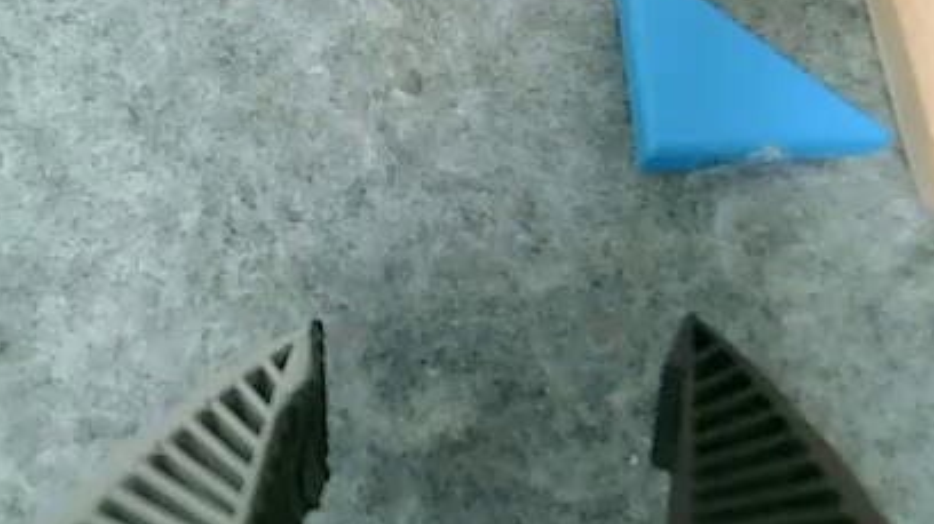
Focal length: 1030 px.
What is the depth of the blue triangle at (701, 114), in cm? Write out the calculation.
Actual size ≈ 2.4 cm
Edges: (661, 170), (758, 36)
Size in pixels = √((758 - 661)² + (170 - 36)²) = 165 px
Depth = focal length · actual size / size in pixels = 1030 · 2.4 / 165 = 15.0 cm
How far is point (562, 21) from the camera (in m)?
0.159
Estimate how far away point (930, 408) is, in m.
0.145
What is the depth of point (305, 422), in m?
0.118
